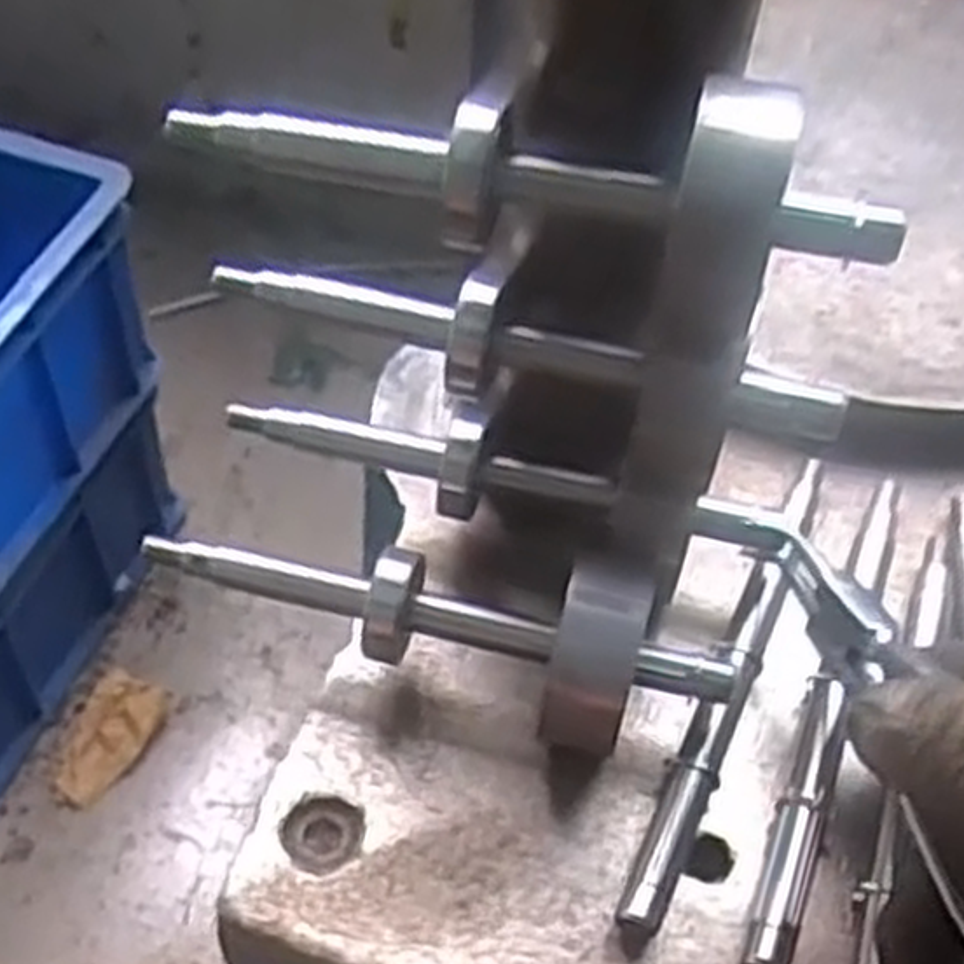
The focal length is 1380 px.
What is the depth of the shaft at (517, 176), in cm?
31.0
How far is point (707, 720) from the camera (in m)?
0.381
